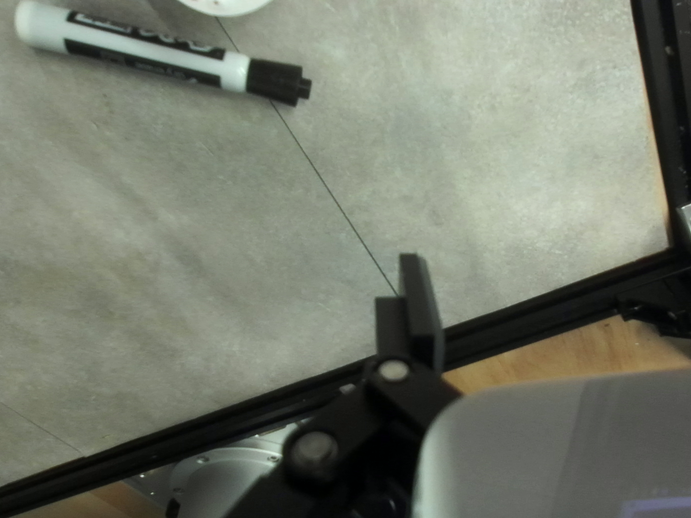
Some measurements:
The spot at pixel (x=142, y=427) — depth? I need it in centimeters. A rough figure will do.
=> Roughly 38 cm.
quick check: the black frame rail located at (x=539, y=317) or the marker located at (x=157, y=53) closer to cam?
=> The marker.
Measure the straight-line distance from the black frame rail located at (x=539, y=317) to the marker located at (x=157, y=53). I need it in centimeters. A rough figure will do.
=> Roughly 24 cm.
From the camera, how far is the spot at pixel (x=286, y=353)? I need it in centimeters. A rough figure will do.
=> It's about 34 cm away.
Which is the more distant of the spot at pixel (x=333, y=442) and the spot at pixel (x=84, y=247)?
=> It's the spot at pixel (x=84, y=247).
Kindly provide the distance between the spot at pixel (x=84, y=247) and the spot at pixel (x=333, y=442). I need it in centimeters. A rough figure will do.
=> I get 24 cm.
